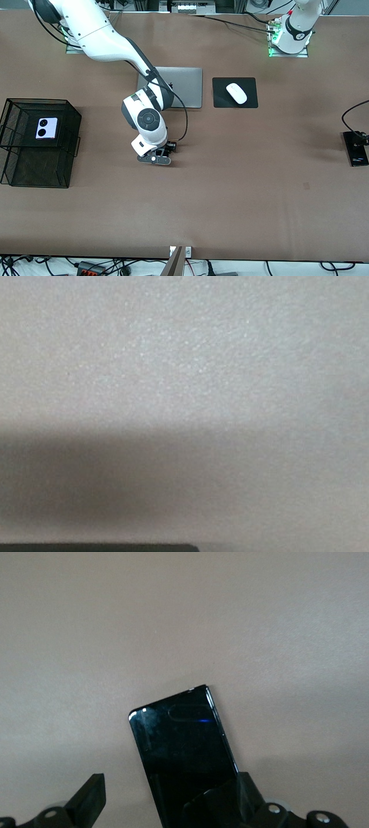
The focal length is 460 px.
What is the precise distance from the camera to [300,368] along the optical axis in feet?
0.49

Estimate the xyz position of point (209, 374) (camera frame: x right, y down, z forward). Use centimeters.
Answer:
(0.7, -1.2, 14.5)

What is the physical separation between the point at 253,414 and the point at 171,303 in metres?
0.04

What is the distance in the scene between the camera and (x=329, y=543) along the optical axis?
0.15 metres

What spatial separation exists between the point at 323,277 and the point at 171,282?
0.150 ft

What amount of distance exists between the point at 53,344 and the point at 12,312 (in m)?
0.02

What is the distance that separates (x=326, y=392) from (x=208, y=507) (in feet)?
0.17

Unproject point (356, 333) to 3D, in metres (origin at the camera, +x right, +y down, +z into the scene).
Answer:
(0.052, -0.024, 0.151)

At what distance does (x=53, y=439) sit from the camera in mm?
137

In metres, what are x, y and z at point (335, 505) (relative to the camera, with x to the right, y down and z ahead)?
(0.048, 0.030, 0.151)

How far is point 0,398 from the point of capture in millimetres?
135

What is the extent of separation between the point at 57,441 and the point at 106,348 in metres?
0.03

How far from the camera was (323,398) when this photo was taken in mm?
150

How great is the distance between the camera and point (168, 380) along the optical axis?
0.14 meters

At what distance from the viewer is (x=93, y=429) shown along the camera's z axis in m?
0.14

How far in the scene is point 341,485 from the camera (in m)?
0.15

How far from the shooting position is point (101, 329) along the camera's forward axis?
14.0 centimetres

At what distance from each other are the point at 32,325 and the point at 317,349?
0.09 m
